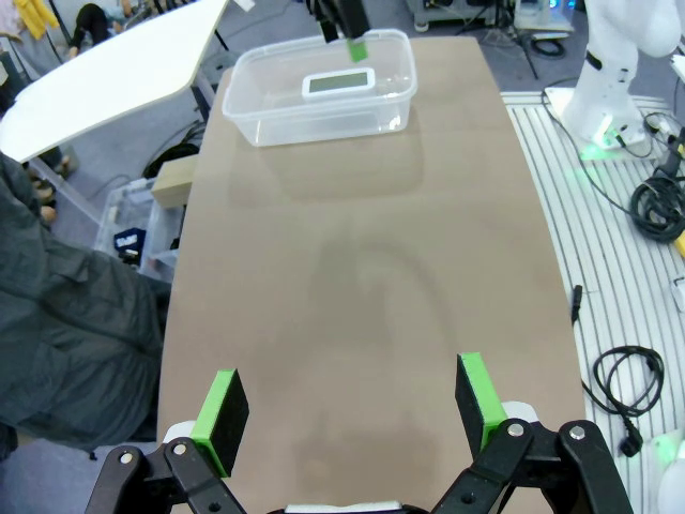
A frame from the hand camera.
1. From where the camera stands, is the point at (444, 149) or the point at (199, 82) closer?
Looks like the point at (444, 149).
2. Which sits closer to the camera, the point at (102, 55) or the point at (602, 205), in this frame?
The point at (602, 205) is nearer the lens.
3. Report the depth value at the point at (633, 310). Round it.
It's about 0.58 meters away.
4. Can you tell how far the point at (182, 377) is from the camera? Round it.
Close to 0.52 meters.
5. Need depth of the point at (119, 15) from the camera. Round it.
Depth: 2.80 meters.
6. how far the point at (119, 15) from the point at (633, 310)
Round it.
Close to 4.35 meters.
